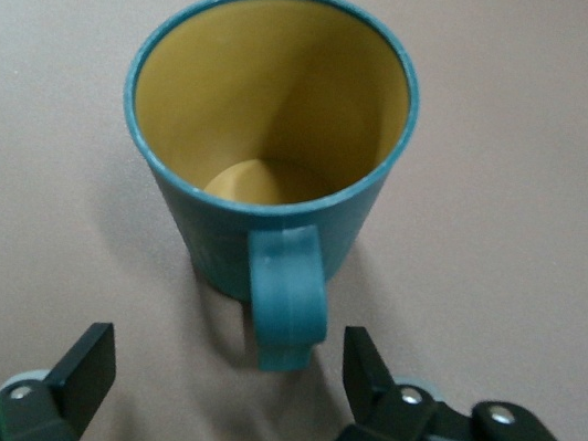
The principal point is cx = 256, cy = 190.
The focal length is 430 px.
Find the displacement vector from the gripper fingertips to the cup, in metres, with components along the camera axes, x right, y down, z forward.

(0.016, -0.101, 0.012)

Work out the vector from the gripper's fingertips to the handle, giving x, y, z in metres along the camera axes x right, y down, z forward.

(0.018, -0.037, -0.064)

